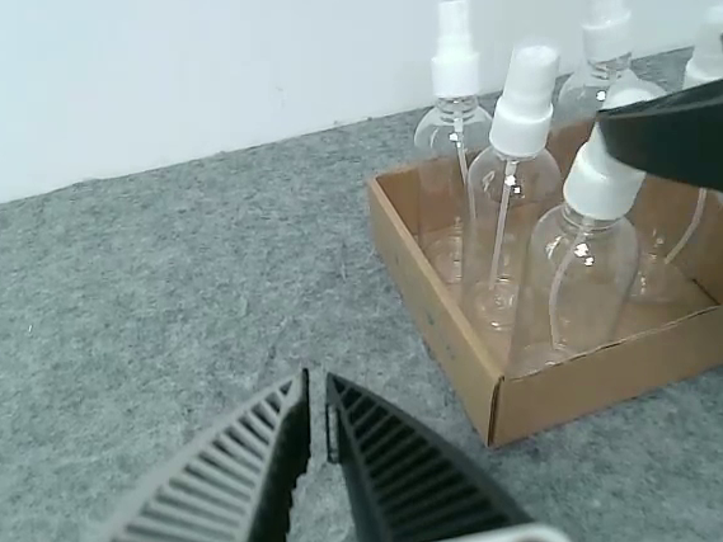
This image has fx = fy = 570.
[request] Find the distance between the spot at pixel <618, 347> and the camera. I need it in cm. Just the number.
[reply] 21.4
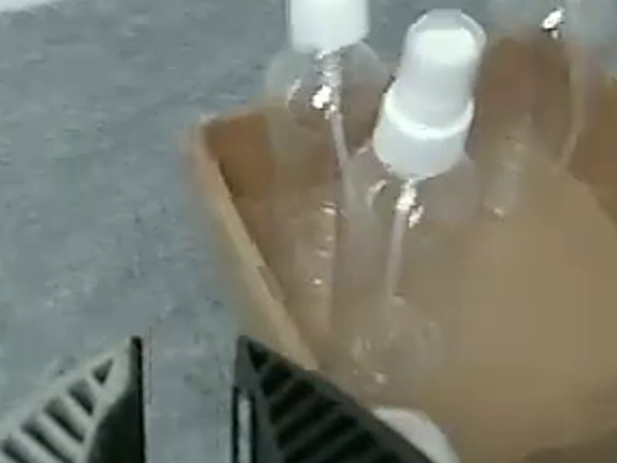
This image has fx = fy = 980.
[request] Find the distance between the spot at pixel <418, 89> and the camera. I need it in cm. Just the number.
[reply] 23.0
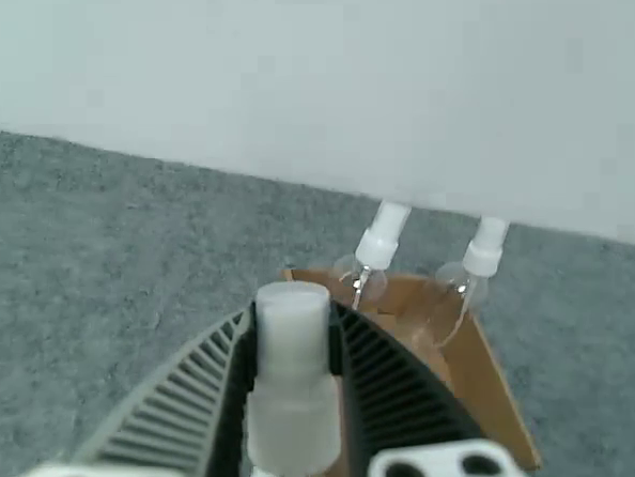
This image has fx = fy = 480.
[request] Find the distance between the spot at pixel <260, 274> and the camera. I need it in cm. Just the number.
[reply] 38.7
